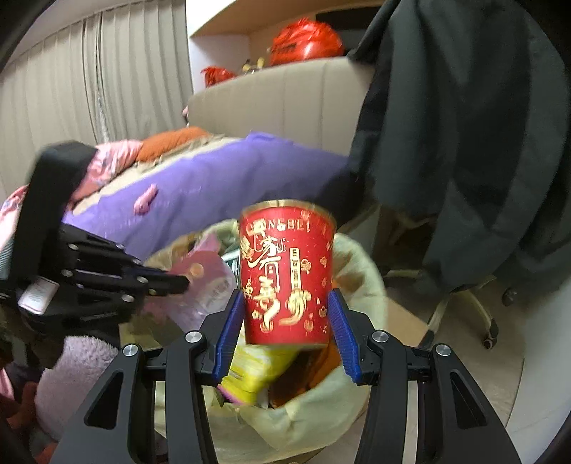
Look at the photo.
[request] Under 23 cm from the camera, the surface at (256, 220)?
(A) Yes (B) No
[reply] (A) Yes
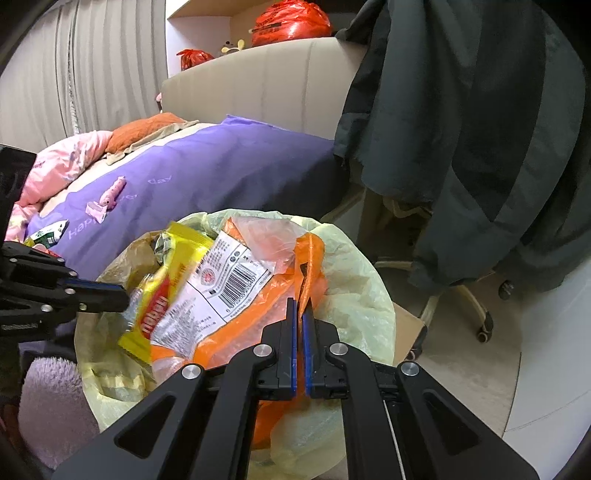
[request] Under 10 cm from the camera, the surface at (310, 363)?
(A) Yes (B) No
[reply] (A) Yes
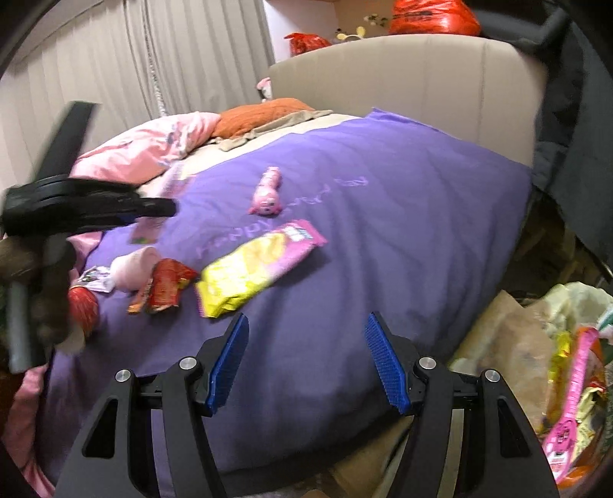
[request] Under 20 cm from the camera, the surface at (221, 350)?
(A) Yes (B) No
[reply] (A) Yes
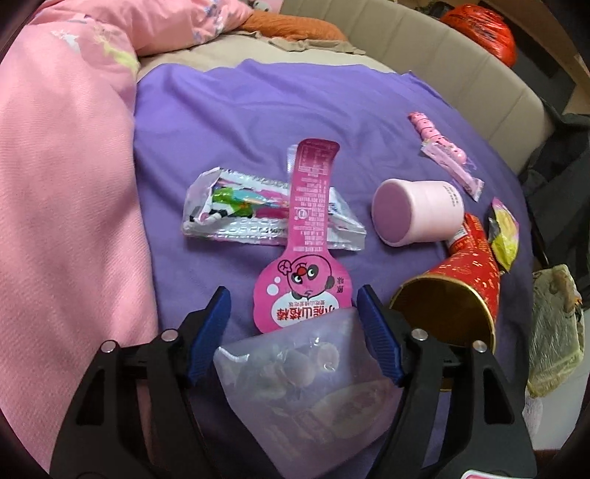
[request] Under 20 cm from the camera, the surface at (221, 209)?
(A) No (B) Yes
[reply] (B) Yes
